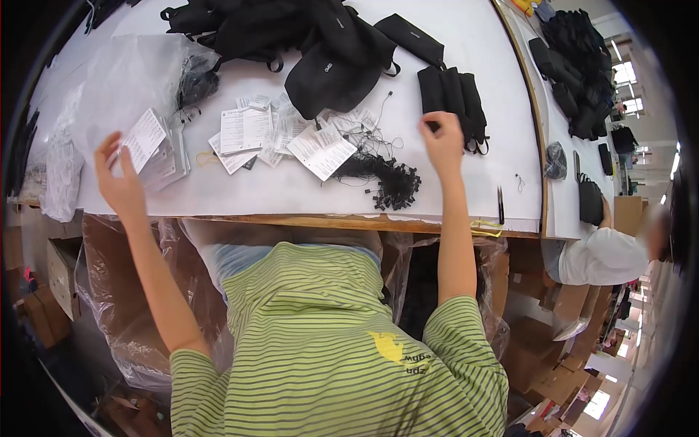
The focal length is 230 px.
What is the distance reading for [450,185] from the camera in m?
0.348

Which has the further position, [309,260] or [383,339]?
[309,260]

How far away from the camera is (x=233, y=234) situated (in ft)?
1.503

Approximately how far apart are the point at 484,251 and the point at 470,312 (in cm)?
76.3

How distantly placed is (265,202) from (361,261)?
0.221 meters

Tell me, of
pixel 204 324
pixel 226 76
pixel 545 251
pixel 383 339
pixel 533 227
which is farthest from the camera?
pixel 545 251

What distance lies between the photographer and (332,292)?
1.102 feet

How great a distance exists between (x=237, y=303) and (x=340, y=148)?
34.1 cm

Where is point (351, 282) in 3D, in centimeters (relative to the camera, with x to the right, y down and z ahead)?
(0.7, 10.7, 38.8)

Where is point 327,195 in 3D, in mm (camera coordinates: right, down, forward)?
(-37, -48, 411)

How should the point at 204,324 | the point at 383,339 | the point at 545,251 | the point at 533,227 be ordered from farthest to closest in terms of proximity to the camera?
the point at 545,251
the point at 204,324
the point at 533,227
the point at 383,339

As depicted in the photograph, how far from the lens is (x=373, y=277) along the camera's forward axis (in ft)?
1.492

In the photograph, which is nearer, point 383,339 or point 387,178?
point 383,339

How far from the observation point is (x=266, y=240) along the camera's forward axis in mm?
479

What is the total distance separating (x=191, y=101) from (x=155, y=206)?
0.728 feet

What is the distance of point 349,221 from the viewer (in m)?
0.429

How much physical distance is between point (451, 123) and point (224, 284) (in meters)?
0.530

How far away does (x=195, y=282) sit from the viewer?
603mm

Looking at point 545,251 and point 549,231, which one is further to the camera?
point 545,251

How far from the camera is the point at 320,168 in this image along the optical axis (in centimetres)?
39.1

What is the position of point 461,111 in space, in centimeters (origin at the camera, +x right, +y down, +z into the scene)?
(24.9, -24.2, 40.1)

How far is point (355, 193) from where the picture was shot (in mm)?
423

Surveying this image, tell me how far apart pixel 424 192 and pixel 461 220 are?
0.413 ft
